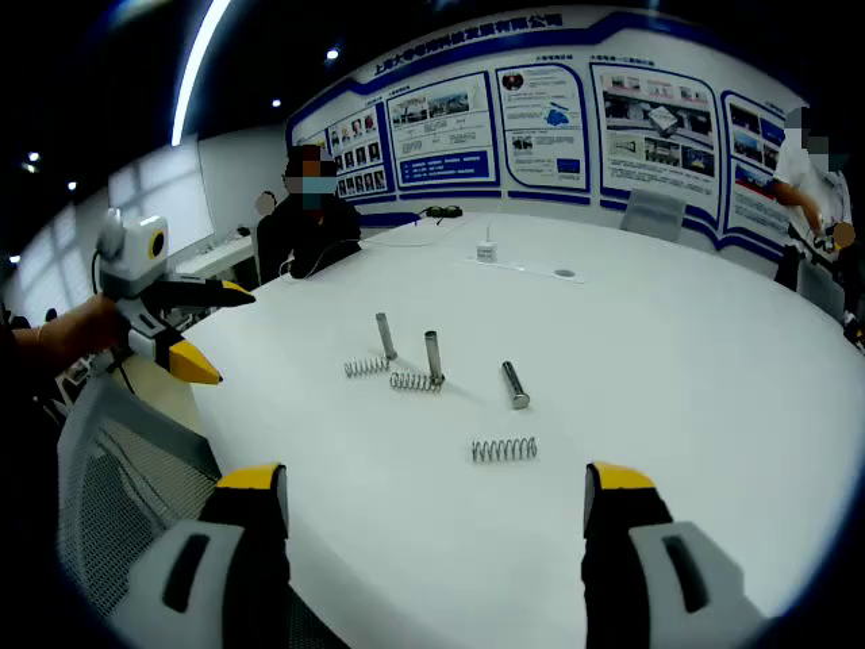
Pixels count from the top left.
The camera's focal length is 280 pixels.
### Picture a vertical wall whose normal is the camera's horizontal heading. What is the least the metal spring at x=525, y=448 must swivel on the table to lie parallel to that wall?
2 degrees.

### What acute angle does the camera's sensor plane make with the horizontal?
60 degrees.

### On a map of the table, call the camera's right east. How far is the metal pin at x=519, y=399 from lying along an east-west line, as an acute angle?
88 degrees.

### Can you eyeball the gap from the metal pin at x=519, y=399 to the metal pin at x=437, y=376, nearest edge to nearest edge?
59 mm.

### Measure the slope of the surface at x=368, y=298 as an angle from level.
0 degrees.

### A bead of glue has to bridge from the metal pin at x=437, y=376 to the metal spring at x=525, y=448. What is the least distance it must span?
85 mm.

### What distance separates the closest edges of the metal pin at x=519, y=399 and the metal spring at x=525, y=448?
33 mm.

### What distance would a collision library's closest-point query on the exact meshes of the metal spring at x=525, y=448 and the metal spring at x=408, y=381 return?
79 mm.

